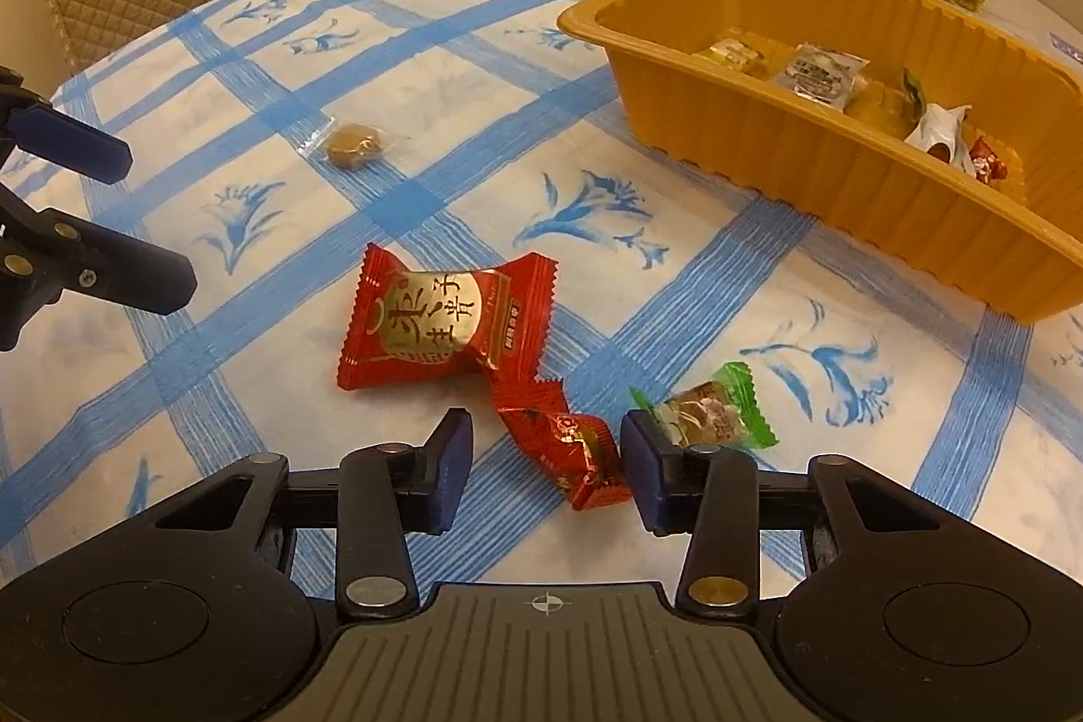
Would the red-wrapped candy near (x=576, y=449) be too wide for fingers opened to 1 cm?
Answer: yep
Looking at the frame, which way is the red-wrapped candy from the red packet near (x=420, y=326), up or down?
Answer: down
